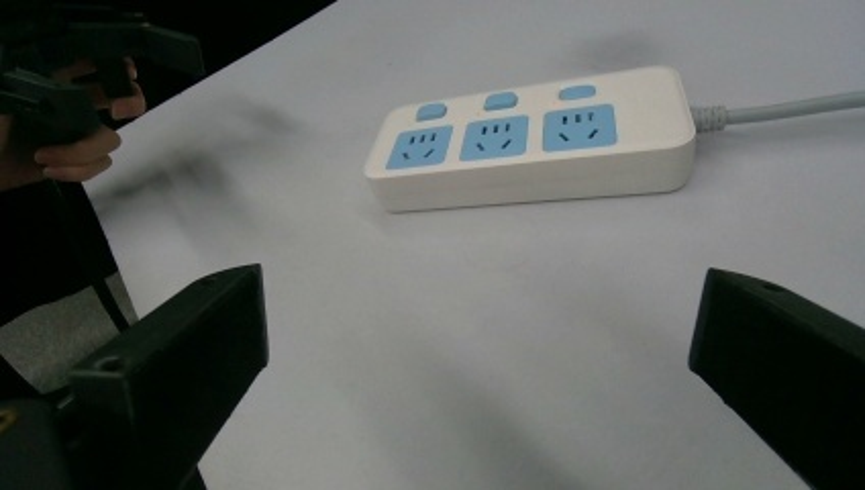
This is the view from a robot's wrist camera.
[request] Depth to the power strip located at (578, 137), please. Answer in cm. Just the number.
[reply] 21.4
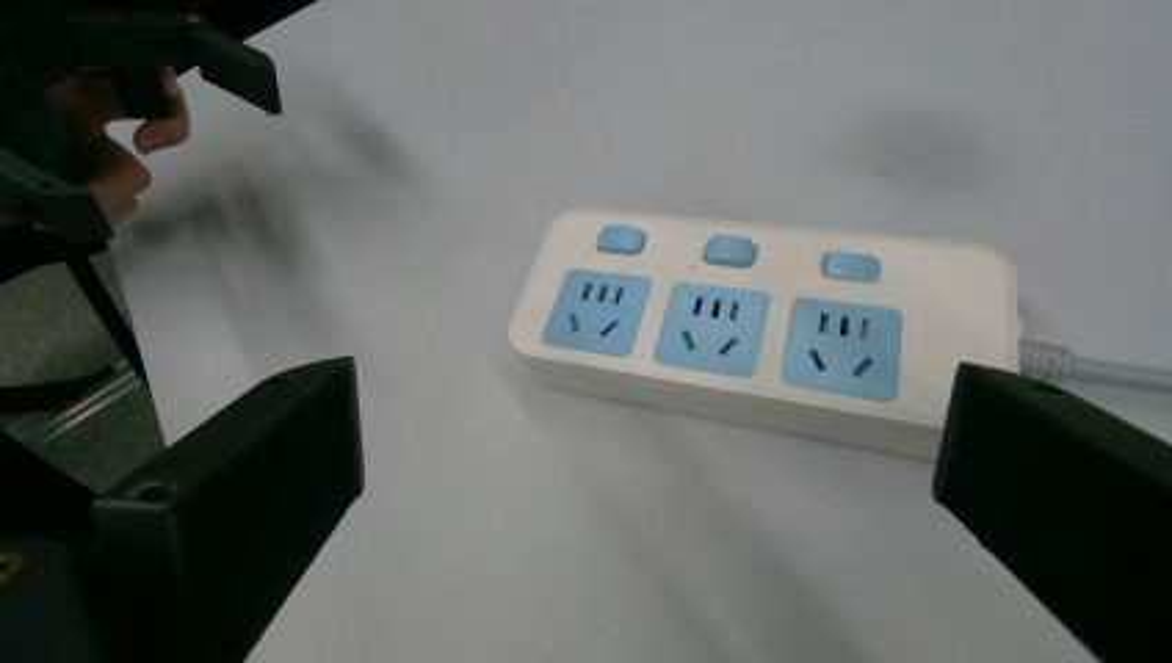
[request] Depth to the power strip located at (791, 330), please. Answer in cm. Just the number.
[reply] 20.0
